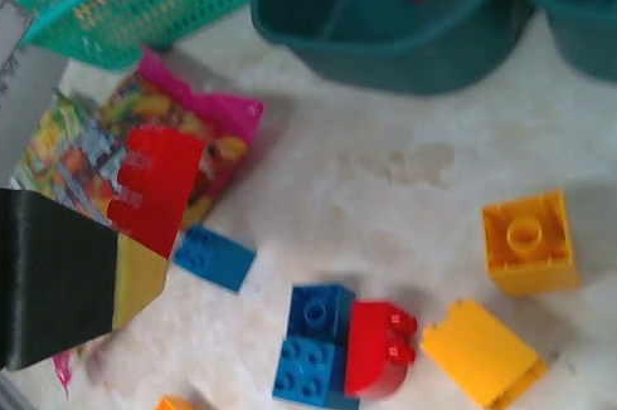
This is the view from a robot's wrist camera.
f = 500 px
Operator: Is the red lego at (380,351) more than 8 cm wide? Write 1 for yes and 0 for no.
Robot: 0
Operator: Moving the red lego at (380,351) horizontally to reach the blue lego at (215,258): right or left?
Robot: left
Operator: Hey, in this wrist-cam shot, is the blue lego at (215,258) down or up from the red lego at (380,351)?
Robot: up
